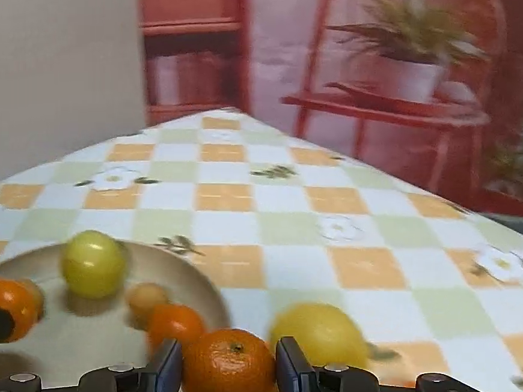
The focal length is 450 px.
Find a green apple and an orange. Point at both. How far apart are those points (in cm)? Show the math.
Green apple: at (94, 261), depth ~ 28.1 cm
Orange: at (231, 367), depth ~ 13.4 cm
Difference across the image ~ 9.1 cm
Depth difference = 28.1 - 13.4 = 14.7 cm
Distance = sqrt(difference across the image**2 + depth difference**2) = sqrt(9.1**2 + 14.7**2) = 17.3 cm
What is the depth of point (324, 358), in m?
0.21
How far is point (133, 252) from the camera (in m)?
0.32
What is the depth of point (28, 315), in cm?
21.9
